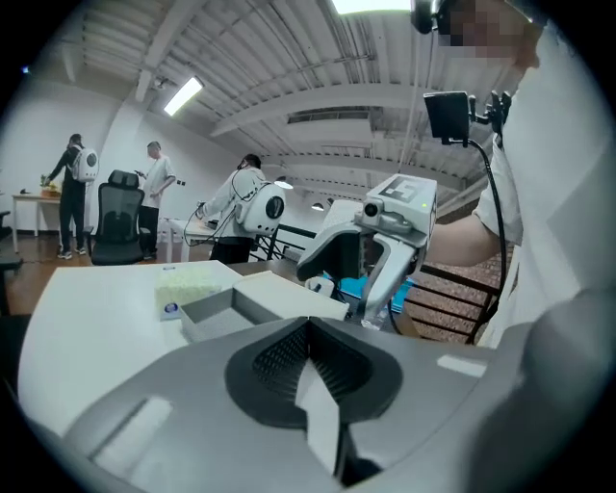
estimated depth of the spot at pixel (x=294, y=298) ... 30.7 cm.
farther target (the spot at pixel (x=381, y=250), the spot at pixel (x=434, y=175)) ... The spot at pixel (x=434, y=175).
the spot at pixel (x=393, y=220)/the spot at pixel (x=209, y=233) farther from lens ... The spot at pixel (x=209, y=233).
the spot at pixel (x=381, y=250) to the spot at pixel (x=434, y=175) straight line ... 377.2 cm.
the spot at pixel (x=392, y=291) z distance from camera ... 11.6 cm.
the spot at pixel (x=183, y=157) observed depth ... 238.7 cm.
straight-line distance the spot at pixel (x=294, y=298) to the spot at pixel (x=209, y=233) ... 121.4 cm.
